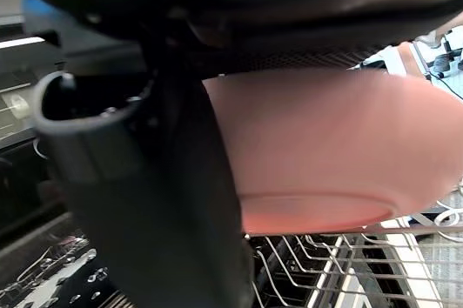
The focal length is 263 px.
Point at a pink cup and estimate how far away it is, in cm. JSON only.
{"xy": [341, 150], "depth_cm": 8.8}
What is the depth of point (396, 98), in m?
0.092
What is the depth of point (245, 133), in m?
0.082
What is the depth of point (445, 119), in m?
0.098
